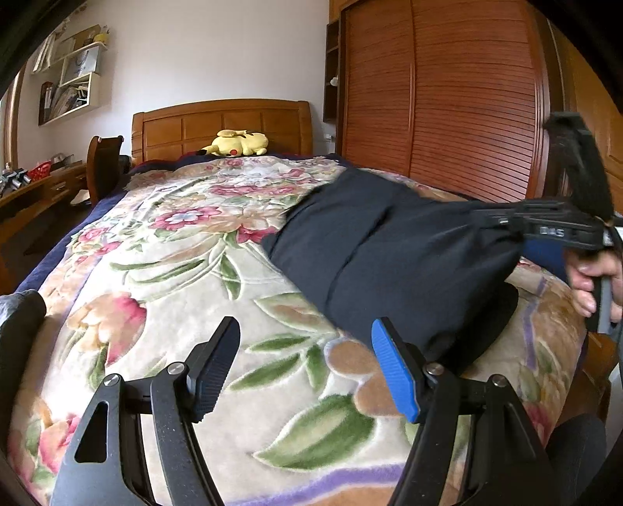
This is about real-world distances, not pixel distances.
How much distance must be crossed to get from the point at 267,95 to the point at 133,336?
1.95 meters

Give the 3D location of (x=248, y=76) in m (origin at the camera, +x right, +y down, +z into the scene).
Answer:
(-0.438, -1.455, 1.421)

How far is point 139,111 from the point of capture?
3.962 feet

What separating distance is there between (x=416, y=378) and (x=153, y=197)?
96.9 cm

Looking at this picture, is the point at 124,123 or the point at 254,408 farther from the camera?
the point at 124,123

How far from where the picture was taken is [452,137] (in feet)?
2.59

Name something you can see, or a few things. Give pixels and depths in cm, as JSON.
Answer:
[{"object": "flowered bed", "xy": [163, 273], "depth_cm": 35.0}]

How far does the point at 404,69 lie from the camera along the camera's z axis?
87.1cm

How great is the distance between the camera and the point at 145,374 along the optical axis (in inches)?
7.39

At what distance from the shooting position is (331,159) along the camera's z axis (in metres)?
1.54

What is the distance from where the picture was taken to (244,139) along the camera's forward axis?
55.17 inches

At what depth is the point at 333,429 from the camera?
160 millimetres

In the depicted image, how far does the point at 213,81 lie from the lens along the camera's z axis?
133.9 cm

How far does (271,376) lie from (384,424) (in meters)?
0.11

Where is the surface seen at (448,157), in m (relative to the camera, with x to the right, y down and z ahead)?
(0.621, -0.464, 0.843)

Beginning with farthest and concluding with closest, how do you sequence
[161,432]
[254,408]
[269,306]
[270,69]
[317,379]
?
[270,69] > [269,306] > [317,379] > [254,408] > [161,432]

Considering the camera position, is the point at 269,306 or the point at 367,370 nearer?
the point at 367,370

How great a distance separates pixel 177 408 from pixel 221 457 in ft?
0.43
